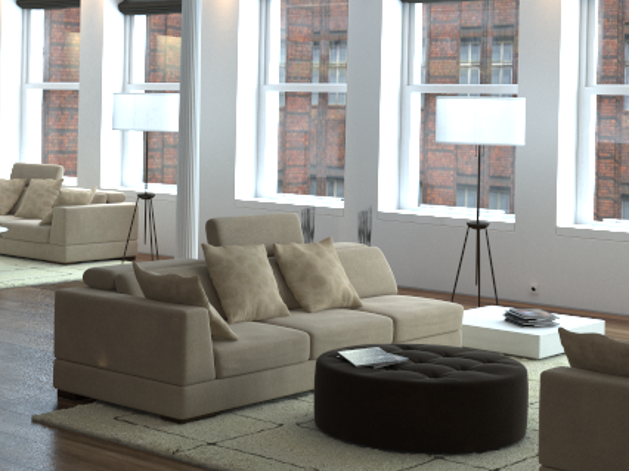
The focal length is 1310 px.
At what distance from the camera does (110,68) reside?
1454cm

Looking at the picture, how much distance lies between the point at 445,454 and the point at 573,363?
3.52ft

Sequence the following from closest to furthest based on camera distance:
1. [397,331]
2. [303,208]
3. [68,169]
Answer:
[397,331], [303,208], [68,169]

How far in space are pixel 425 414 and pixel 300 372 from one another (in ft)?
4.16

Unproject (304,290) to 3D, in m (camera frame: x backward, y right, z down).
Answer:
(-7.90, -0.06, 0.32)

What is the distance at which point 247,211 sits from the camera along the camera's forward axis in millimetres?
13214

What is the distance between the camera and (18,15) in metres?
15.7

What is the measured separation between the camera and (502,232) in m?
11.4

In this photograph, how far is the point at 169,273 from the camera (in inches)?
288

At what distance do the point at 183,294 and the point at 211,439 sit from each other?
0.76 metres

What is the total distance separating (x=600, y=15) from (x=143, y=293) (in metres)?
5.77

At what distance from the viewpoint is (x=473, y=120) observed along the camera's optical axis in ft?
33.1

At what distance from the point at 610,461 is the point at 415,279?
688 cm

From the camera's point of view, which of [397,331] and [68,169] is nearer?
[397,331]

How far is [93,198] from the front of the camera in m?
13.4

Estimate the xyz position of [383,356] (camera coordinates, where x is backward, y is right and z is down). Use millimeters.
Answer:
(-6567, 336, 592)

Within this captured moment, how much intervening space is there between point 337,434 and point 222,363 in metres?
0.75

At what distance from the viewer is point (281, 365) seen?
23.4 feet

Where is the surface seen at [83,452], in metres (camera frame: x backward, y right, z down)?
(-6.08, -1.06, 0.99)

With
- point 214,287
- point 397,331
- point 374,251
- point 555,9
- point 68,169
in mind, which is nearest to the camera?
point 214,287

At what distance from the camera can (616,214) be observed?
36.3 feet

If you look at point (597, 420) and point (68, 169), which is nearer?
point (597, 420)

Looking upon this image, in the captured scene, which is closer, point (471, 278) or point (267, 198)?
point (471, 278)
